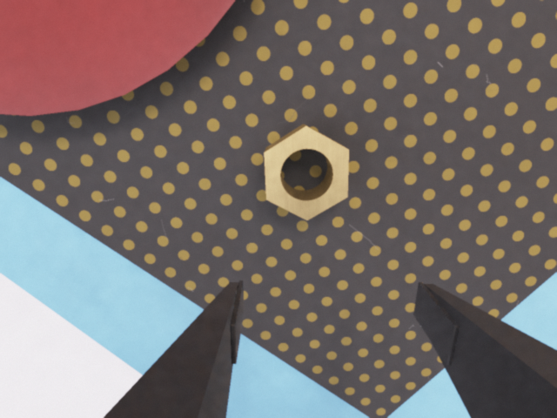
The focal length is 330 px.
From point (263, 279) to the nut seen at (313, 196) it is 62 mm.
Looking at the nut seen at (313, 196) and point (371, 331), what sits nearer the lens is the nut seen at (313, 196).
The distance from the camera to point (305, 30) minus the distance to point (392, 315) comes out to -45 mm.
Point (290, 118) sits 164 mm from the camera.
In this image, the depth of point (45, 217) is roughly 184 mm.
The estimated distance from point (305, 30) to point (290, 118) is 40 mm.
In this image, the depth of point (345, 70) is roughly 158 mm.
